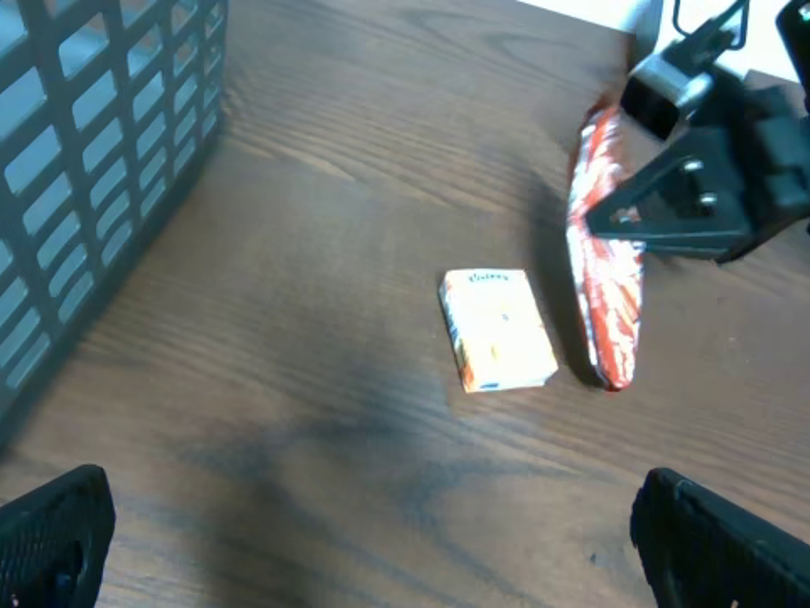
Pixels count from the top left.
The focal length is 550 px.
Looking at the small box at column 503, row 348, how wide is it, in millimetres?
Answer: 55 mm.
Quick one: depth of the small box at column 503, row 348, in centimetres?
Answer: 31.9 cm.
